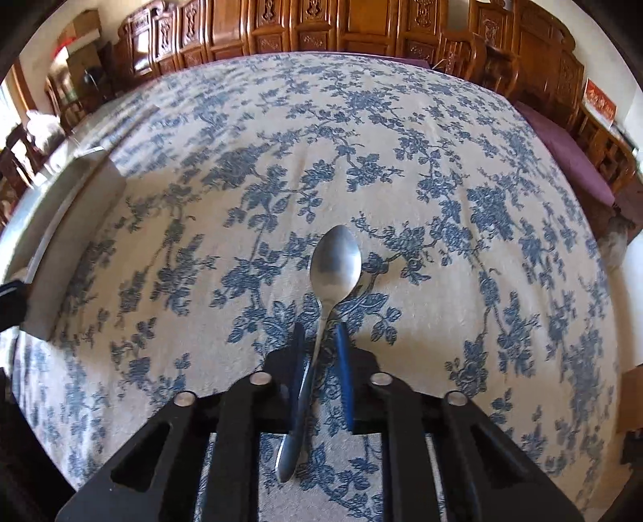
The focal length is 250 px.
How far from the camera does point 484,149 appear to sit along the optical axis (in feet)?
0.714

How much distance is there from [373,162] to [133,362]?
0.242m

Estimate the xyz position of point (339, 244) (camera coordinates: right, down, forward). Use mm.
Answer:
(11, -15, 140)

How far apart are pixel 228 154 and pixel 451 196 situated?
20.8 centimetres

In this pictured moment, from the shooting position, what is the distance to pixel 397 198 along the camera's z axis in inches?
6.95

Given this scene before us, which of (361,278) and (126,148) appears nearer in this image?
(361,278)

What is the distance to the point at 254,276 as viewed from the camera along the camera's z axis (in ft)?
0.488

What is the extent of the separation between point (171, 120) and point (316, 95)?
0.223m

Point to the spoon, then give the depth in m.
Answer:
[335, 261], 0.140 m

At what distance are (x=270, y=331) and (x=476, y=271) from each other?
0.140m

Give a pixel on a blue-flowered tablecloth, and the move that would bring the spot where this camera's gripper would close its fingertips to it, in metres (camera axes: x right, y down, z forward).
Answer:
[442, 141], offset (0.133, -0.179, 0.091)

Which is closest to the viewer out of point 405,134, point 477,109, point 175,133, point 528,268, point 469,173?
point 528,268

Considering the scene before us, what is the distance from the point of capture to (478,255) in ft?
0.499

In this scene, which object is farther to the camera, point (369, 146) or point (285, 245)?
point (369, 146)

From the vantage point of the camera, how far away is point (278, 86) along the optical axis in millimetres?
300

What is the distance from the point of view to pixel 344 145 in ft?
0.687

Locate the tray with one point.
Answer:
(72, 193)

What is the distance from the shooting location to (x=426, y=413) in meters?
0.065

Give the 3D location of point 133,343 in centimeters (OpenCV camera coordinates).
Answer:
(-12.6, 4.9, 12.7)

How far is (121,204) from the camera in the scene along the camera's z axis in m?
0.192
